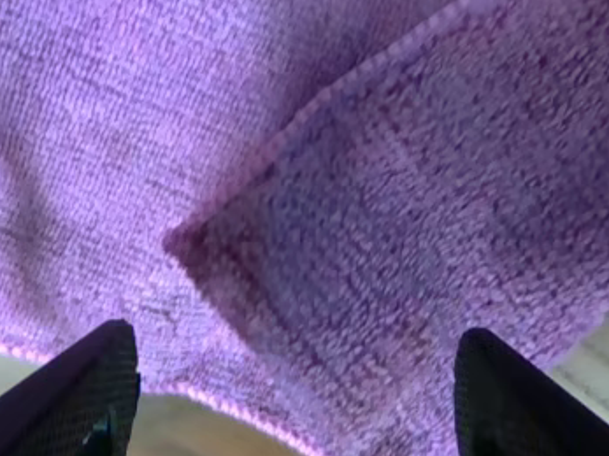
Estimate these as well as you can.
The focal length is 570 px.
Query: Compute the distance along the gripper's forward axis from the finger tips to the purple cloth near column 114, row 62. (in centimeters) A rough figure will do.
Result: about 3 centimeters
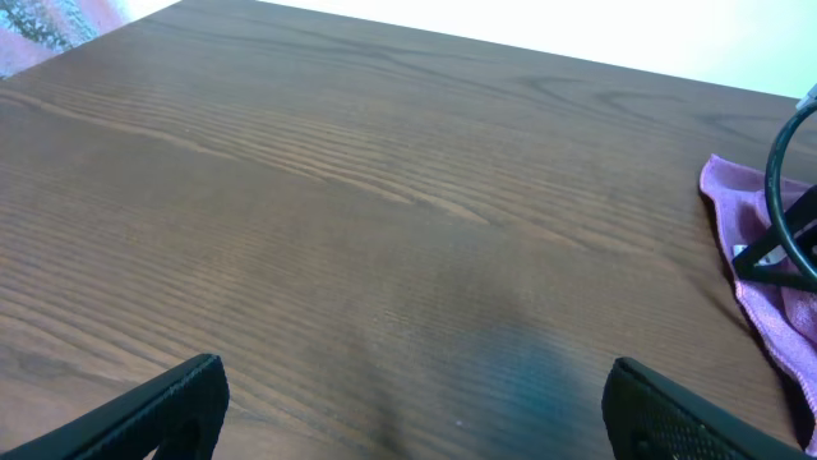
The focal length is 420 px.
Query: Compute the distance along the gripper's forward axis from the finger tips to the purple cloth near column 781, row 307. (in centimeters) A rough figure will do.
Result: about 15 centimeters
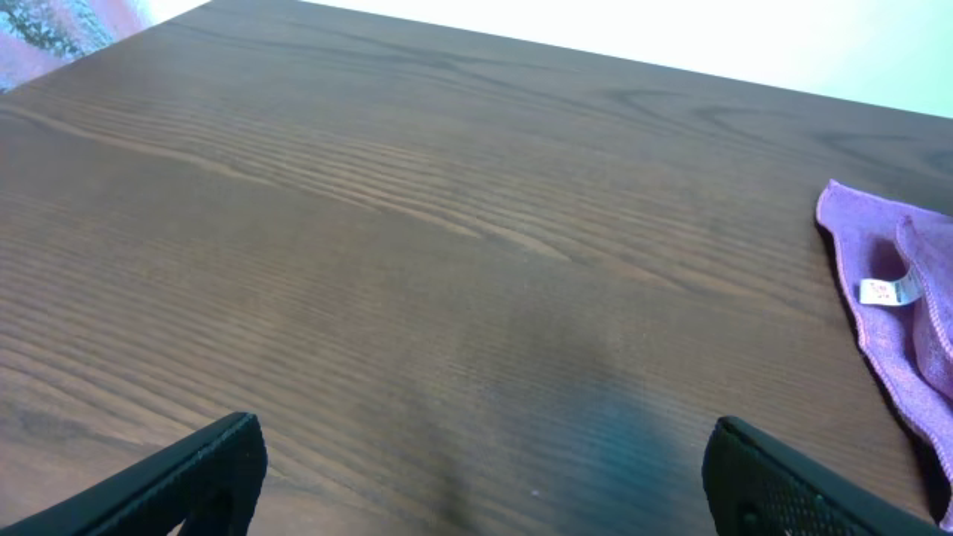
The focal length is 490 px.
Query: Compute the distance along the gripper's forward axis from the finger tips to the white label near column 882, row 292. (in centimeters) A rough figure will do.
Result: about 19 centimeters
